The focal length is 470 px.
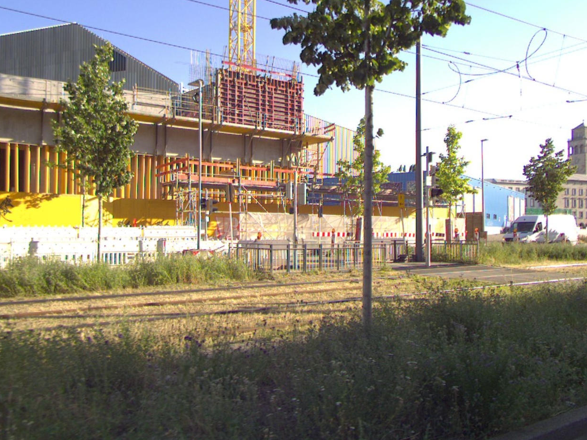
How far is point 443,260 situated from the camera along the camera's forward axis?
1889 cm

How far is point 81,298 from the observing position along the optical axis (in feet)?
31.1

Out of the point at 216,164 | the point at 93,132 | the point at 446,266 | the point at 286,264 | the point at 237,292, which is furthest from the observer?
the point at 216,164

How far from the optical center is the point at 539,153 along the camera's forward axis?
26607mm

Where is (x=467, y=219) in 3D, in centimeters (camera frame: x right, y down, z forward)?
(1453, -6, 4043)

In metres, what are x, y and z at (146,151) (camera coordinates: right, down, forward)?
(-8.96, -4.01, 27.79)

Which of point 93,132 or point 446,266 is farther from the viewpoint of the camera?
point 446,266

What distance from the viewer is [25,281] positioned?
33.0 feet

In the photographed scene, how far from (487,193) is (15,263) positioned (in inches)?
3010

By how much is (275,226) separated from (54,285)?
17234 mm

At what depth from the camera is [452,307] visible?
5.11 metres

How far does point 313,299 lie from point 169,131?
2188cm

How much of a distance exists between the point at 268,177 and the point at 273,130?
207 inches

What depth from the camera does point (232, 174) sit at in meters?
26.4

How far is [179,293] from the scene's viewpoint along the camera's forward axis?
33.5 feet

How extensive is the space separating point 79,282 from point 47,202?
1237 cm

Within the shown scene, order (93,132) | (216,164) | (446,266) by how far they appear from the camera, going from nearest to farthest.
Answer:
(93,132), (446,266), (216,164)

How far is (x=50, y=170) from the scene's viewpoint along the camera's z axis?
25.6 m

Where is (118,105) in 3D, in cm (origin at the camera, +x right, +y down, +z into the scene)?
(-515, -326, 1342)

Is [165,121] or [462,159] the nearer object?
[165,121]

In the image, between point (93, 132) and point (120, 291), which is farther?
point (93, 132)

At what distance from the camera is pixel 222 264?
44.6ft

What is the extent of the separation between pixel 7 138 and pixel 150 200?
7895 mm
